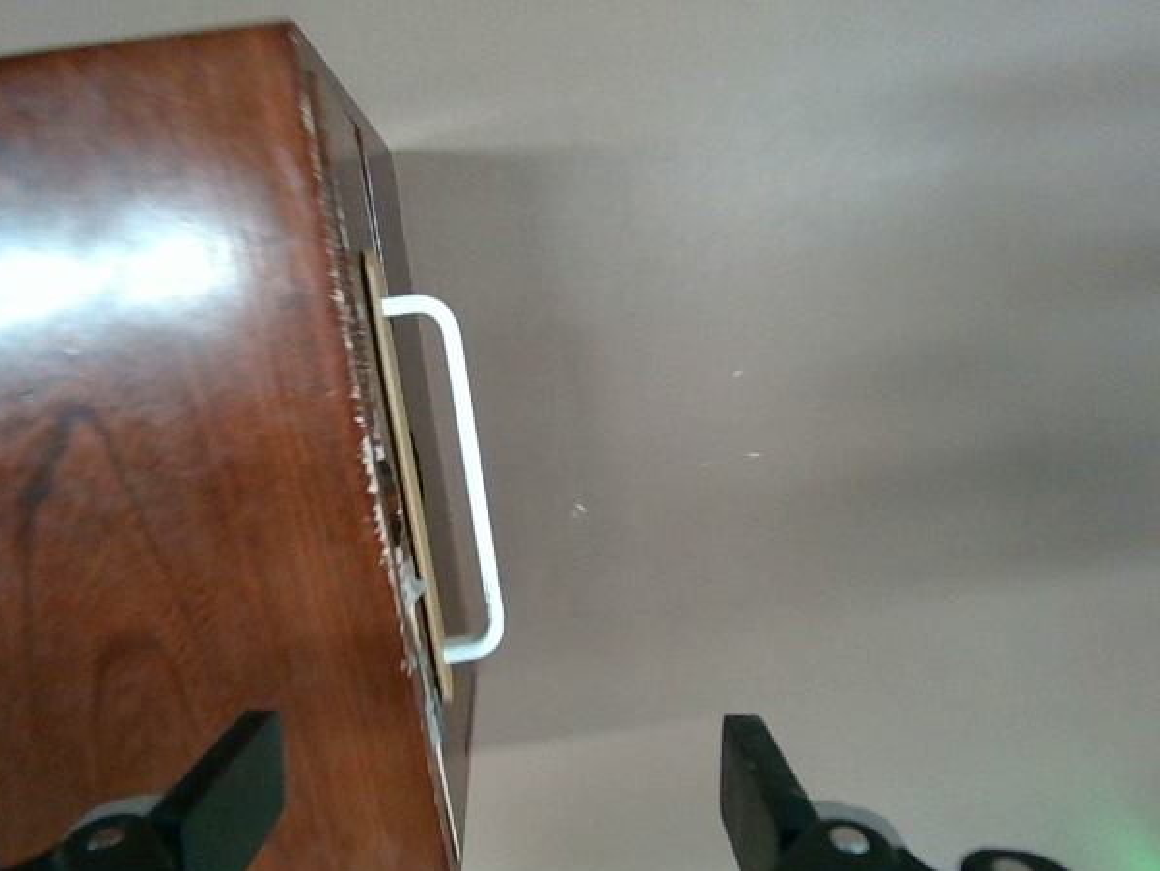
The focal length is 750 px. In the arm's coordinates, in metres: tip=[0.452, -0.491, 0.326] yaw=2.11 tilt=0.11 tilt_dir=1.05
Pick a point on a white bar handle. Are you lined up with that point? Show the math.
White bar handle: at (462, 647)
Going straight down, the gripper lands at: (506, 475)
Offset right in the image ~ -0.022 m
Offset up in the image ~ -0.057 m
Image right, in the arm's axes = (cos(yaw), sin(yaw)) = (cos(2.11), sin(2.11)) = (-0.513, 0.858)
Image up, in the arm's axes = (-sin(yaw), cos(yaw)) = (-0.858, -0.513)
Move = offset right * image right + offset up * image up = -0.022 * (-0.513, 0.858) + (-0.057) * (-0.858, -0.513) = (0.060, 0.010) m
New position = tip + move = (0.452, -0.491) + (0.060, 0.010) = (0.512, -0.481) m
Length of the move = sqrt(0.060**2 + 0.010**2) = 0.061 m
Lined up (within 0.02 m)? 0.061 >= 0.02, so no
